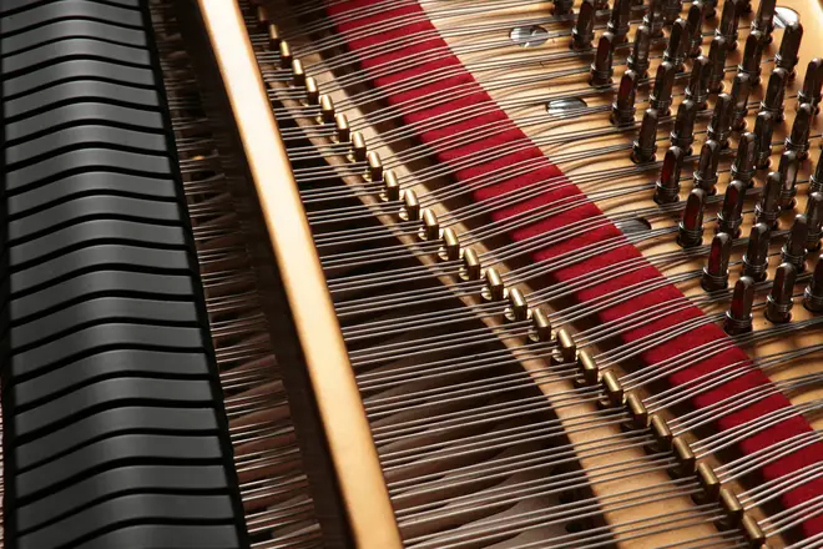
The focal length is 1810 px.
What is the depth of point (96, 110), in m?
0.733
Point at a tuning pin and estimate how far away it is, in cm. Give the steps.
Pixel: (788, 179)
Edge pixels: (787, 208), (788, 151)
Size in pixels = √((788 - 787)² + (208 - 151)²) = 57 px
Real size ≈ 2.5 cm
Depth = focal length × real size / size in pixels = 1810 × 2.5 / 57 = 79.4 cm
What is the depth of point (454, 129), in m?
0.846
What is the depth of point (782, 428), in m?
0.725
